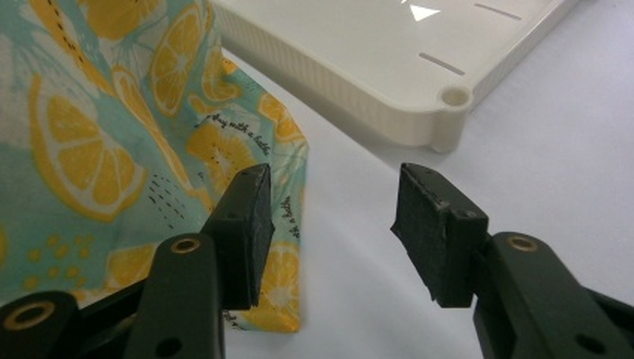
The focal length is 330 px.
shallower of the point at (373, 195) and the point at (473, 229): The point at (473, 229).
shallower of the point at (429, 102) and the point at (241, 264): The point at (241, 264).
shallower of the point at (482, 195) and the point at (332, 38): The point at (482, 195).
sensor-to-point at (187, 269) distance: 2.4 inches.
